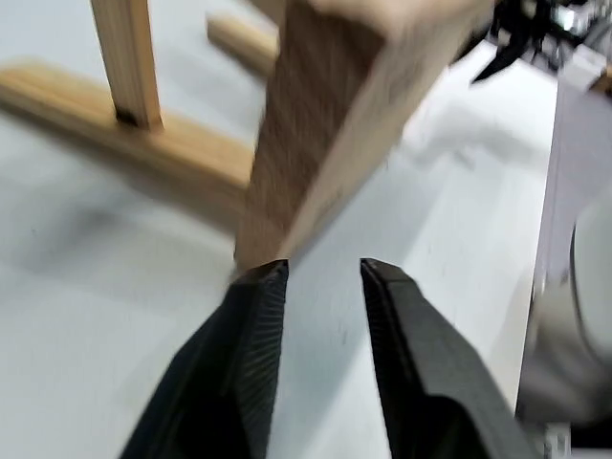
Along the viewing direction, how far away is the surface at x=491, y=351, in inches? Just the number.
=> 7.0
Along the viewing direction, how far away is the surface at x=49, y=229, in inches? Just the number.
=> 5.8
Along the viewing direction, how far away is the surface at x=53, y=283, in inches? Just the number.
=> 5.3
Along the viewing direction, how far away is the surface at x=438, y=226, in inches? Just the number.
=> 8.9
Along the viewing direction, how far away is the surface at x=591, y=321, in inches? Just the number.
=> 6.8
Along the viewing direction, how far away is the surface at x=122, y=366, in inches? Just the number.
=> 4.9
